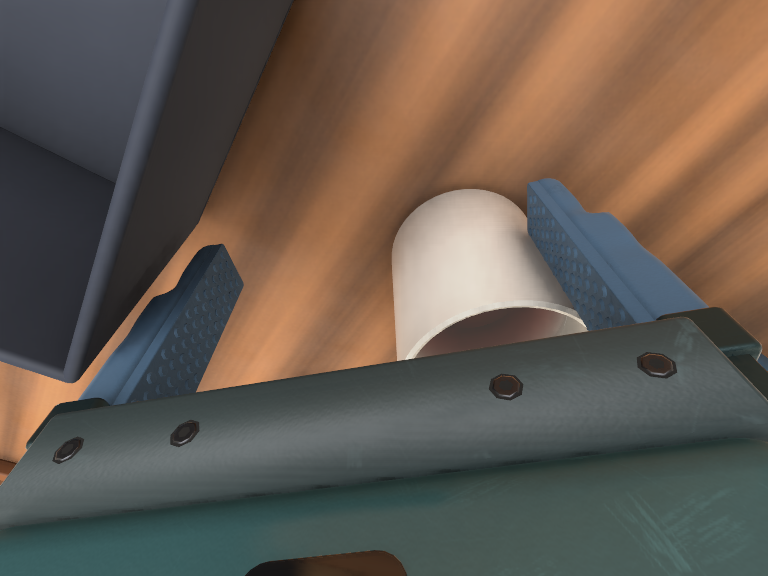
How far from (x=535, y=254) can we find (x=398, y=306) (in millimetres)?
52

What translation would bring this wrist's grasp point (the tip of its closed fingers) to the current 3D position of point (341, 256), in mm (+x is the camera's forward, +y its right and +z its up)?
(50, -18, -3)

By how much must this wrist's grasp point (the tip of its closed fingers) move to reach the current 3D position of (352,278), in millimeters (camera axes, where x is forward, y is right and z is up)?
(58, -13, -14)

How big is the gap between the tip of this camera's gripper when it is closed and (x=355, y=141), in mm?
46

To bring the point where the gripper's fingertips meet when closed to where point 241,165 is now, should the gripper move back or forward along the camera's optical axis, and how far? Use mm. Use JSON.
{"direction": "forward", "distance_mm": 22}

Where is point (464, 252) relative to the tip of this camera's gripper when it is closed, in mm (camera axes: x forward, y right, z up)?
(-14, 31, -7)

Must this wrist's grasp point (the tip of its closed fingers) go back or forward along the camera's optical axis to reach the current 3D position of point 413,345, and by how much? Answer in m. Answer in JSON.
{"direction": "back", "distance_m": 0.027}

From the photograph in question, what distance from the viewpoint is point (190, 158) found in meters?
0.106

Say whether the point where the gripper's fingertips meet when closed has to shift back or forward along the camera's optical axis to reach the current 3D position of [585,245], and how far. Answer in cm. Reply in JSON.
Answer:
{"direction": "back", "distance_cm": 4.8}

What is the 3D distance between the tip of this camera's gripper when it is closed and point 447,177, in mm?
51

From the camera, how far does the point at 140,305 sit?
0.715 feet

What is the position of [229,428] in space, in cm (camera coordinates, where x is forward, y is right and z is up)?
(6.4, -2.4, -2.2)

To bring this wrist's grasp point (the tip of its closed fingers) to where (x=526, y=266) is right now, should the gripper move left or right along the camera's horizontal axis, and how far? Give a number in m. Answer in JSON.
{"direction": "right", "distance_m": 0.048}

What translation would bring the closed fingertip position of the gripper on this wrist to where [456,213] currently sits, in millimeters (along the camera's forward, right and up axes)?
(9, 32, 11)

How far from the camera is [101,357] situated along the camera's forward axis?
0.789 feet

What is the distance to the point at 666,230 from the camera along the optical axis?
0.195 meters

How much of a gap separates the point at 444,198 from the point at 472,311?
0.074m

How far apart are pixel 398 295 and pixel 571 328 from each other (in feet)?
0.215

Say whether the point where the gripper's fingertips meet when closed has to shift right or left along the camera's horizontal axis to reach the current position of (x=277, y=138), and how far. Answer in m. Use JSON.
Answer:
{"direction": "left", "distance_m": 0.040}

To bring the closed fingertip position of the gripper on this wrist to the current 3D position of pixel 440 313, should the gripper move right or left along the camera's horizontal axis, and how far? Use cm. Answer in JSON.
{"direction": "right", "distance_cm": 2.0}
